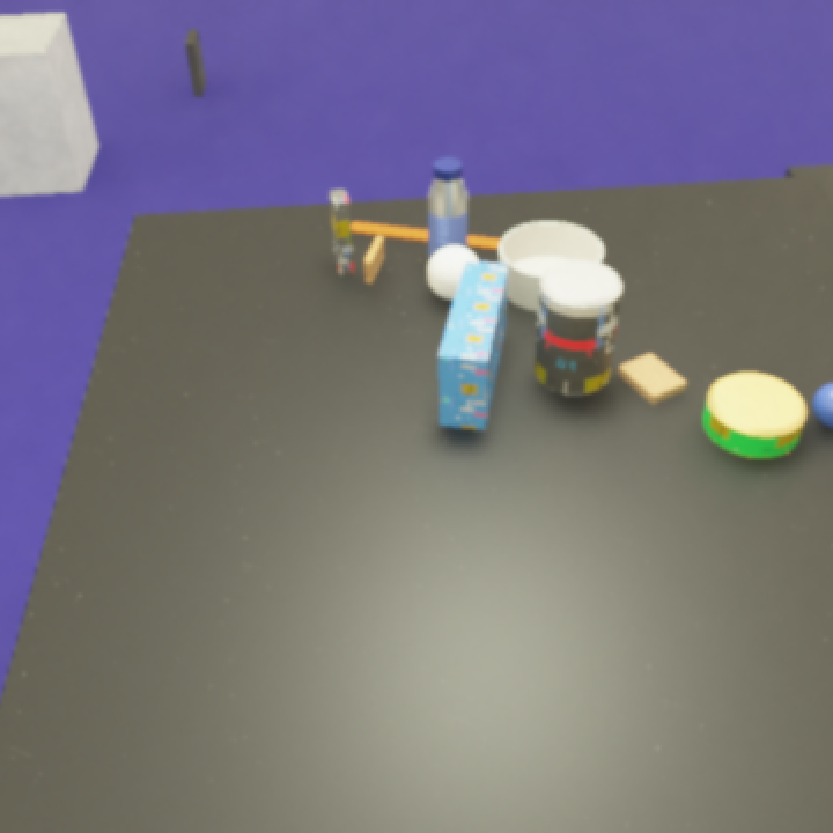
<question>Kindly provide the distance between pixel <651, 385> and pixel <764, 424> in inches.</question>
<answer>4.7</answer>
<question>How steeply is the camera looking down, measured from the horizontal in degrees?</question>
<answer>42</answer>
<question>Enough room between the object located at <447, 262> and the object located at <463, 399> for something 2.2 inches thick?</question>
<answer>nope</answer>
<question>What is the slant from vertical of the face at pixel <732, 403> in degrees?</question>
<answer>89</answer>
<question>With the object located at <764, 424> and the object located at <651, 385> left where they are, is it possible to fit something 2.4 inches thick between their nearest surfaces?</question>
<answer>nope</answer>
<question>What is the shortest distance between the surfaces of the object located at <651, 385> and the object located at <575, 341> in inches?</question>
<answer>0.3</answer>
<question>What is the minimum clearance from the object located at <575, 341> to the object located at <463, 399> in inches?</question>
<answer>1.4</answer>
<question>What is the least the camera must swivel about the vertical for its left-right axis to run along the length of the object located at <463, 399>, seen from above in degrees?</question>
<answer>79</answer>
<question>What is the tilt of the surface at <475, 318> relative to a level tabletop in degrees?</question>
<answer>0</answer>
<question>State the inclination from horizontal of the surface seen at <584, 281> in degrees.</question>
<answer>0</answer>
